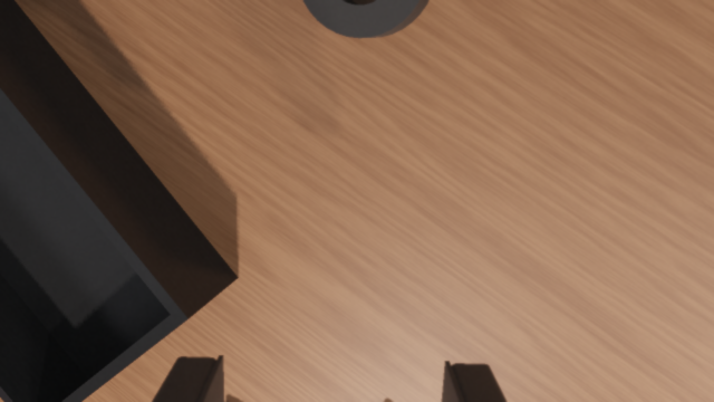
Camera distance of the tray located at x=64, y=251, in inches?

13.3 inches

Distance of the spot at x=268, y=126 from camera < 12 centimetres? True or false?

False

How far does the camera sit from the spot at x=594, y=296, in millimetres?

245 millimetres

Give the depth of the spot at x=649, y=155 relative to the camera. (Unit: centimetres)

22.1 centimetres

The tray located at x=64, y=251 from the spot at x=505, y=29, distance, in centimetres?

29.3 centimetres

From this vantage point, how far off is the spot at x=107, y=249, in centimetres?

32.5 centimetres

